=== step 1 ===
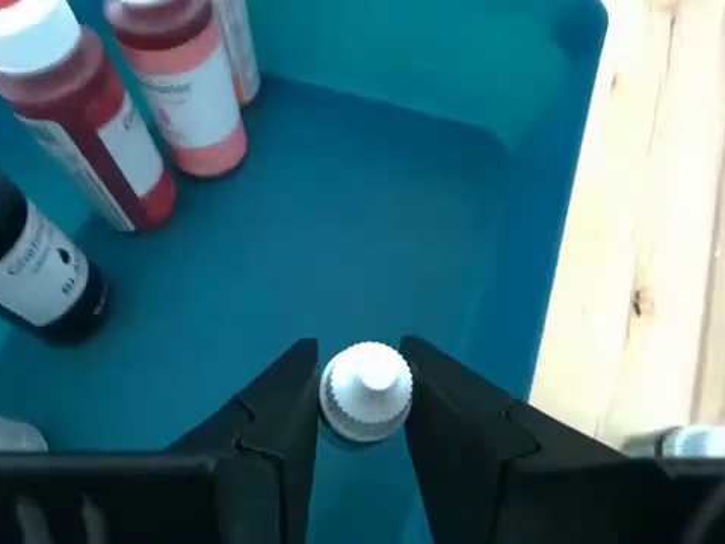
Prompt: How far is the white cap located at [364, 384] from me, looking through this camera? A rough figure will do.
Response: 8cm, roughly.

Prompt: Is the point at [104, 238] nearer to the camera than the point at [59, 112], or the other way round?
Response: The point at [59, 112] sits closer.

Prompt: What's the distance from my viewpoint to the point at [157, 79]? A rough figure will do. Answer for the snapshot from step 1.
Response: Roughly 16cm.

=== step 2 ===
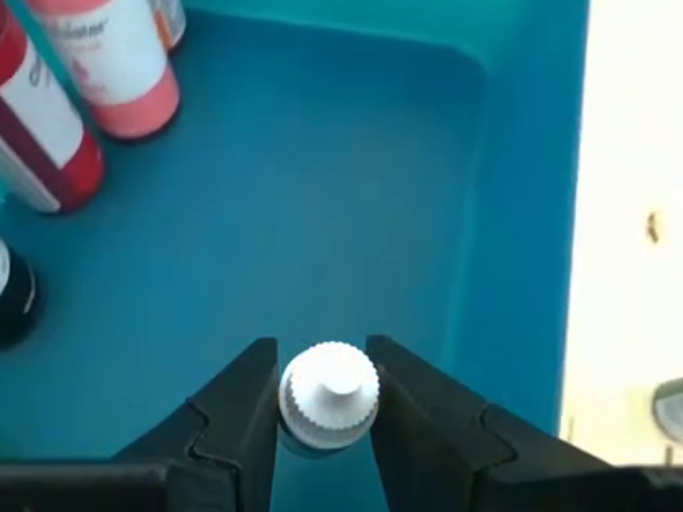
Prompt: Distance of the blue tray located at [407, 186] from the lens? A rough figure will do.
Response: Around 19cm.

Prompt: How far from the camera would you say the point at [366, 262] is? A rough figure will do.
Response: 18cm, roughly.

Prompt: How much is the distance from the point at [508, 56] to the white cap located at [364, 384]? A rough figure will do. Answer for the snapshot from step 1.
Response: About 16cm.

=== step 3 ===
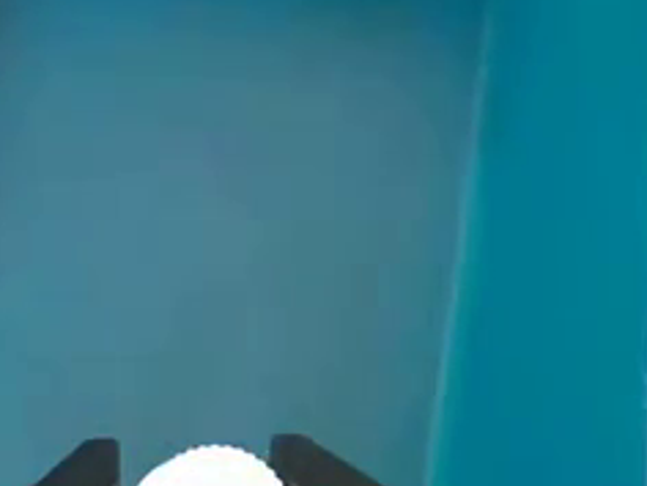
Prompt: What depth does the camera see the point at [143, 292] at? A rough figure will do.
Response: Its depth is about 18cm.

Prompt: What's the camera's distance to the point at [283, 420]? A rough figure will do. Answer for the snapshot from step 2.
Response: Roughly 9cm.

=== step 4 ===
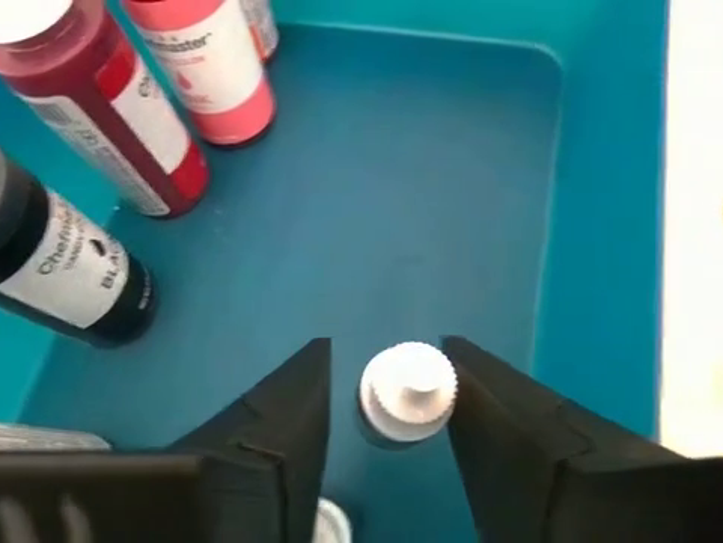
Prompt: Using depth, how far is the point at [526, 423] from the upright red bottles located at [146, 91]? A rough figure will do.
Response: approx 14cm

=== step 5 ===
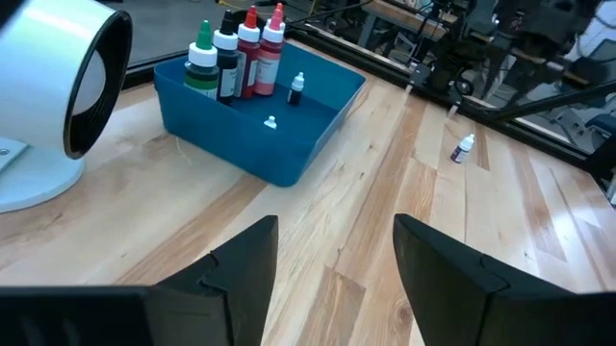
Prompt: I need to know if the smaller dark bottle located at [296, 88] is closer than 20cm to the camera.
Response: No.

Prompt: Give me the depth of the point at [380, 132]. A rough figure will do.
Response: Somewhere near 51cm.

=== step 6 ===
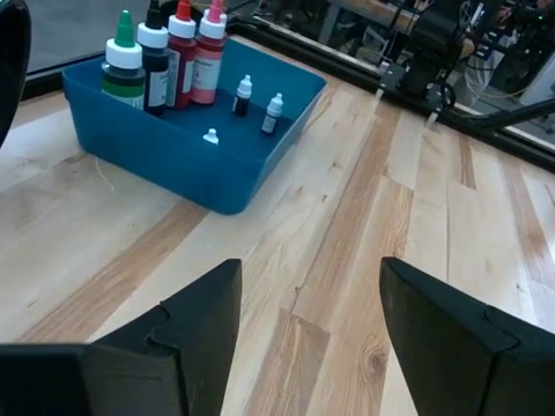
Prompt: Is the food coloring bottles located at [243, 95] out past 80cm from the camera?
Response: No.

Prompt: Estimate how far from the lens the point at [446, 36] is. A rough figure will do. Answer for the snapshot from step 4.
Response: Estimated at 21cm.

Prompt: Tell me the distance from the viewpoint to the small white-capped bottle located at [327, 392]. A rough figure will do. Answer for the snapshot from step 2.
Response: Around 8cm.

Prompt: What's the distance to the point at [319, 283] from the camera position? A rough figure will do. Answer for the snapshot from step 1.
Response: About 20cm from the camera.

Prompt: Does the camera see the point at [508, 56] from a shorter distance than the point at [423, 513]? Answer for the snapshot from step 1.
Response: No.

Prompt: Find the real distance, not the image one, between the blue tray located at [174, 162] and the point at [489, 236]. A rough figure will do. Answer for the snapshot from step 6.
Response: Close to 37cm.

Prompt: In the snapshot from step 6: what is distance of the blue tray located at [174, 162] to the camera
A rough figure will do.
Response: 31cm.

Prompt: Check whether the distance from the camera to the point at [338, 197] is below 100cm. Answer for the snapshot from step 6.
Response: Yes.

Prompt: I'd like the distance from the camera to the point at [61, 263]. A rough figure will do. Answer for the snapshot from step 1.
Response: It's about 15cm away.

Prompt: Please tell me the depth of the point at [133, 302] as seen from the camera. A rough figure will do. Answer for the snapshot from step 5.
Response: 3cm.

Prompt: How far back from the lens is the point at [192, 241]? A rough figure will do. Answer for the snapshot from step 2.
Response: Its depth is about 18cm.

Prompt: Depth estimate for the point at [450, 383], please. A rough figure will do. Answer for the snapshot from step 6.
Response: 7cm.

